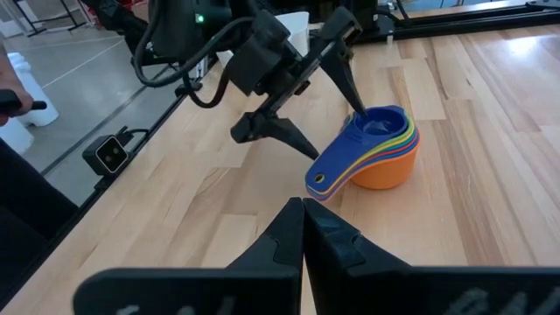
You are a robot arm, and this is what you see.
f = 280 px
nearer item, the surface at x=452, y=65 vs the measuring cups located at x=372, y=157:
The measuring cups located at x=372, y=157
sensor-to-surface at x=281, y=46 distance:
10.5 in
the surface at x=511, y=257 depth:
9.4 in
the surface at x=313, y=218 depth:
3.4 in
